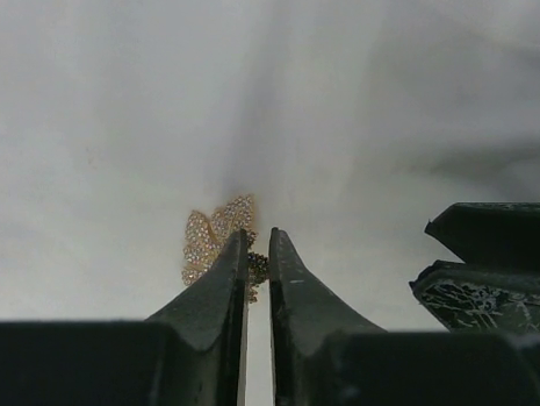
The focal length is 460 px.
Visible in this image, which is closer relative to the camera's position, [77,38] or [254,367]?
[77,38]

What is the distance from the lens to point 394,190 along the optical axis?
165 millimetres

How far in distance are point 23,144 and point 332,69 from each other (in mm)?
109

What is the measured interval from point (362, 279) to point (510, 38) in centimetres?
9.9

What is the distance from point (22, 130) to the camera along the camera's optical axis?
154 millimetres

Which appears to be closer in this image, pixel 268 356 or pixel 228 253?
pixel 228 253

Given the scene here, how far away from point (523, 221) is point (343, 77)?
0.072m

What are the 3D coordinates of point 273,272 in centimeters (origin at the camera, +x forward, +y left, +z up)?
(10.9, -0.1, -1.7)

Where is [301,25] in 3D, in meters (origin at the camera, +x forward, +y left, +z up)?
(0.150, -0.010, 0.059)

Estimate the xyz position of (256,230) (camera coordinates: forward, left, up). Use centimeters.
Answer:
(16.6, 0.5, -1.0)

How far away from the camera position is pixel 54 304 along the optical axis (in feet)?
0.553

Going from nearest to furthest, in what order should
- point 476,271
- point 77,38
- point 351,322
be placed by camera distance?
point 351,322 → point 476,271 → point 77,38

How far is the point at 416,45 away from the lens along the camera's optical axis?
6.03 inches

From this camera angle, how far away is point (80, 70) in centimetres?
15.0

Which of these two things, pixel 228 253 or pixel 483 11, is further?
pixel 483 11

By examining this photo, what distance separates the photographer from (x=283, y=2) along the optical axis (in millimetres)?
148

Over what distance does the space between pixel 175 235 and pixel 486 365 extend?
0.464 ft

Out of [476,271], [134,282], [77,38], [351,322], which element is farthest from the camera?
[134,282]

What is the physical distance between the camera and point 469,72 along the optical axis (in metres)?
0.156

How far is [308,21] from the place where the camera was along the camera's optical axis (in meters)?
0.150

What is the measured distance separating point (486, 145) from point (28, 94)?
16.0 cm

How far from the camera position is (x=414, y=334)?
0.112ft

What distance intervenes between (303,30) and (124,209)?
0.288 ft
